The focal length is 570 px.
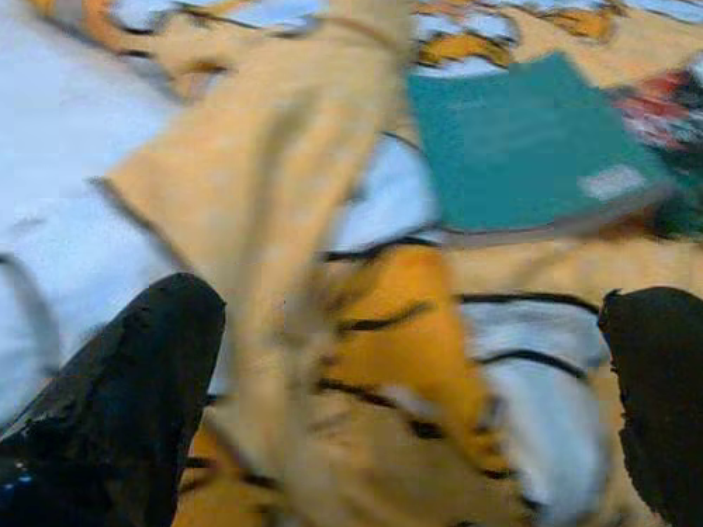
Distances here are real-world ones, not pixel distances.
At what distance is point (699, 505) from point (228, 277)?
0.245m

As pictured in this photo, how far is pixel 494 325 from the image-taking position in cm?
31.1

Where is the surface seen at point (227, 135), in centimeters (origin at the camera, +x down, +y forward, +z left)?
(-7.3, 33.1, 7.2)

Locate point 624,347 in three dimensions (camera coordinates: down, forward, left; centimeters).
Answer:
(1.4, 9.4, -4.6)

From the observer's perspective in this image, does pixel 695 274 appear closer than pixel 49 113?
Yes

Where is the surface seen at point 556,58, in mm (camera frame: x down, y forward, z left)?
(-167, 457, -166)

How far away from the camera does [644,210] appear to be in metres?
0.335

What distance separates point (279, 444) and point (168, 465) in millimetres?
225

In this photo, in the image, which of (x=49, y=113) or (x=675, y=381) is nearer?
(x=675, y=381)

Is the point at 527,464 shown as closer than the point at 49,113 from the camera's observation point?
Yes

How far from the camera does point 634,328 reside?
0.092 m

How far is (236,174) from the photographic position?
12.45 inches

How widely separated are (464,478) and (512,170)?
0.194 m

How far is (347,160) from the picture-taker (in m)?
0.344

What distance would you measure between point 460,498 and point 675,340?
25.1 centimetres

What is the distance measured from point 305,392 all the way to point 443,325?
0.270ft

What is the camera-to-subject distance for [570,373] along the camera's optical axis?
1.032 feet

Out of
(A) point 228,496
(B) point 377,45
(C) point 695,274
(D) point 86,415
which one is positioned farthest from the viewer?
(B) point 377,45

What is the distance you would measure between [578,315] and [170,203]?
237mm

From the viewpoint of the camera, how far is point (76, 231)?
32.6cm

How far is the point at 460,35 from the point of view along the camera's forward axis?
559 mm

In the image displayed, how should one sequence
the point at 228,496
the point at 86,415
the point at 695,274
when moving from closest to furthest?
the point at 86,415 < the point at 228,496 < the point at 695,274

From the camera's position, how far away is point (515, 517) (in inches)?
11.53
